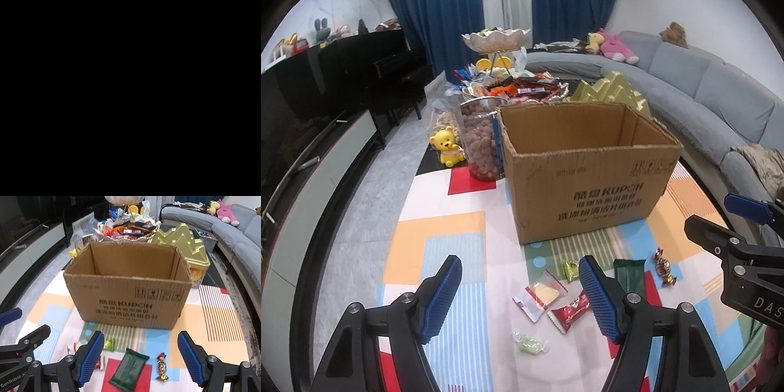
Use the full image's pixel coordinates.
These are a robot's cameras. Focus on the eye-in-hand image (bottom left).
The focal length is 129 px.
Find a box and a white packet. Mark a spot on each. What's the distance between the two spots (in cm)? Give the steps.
Box: pixel (127, 298), depth ≈ 22.9 cm
White packet: pixel (71, 347), depth ≈ 26.2 cm
Difference across the image ≈ 18.6 cm
Depth difference = 26.2 - 22.9 = 3.3 cm
Distance = √(difference across the image² + depth difference²) = √(18.6² + 3.3²) = 18.9 cm
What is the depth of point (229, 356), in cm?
25.2
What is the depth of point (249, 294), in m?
0.77
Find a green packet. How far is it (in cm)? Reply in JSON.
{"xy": [129, 371], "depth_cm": 23.1}
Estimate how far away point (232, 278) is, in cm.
113.4
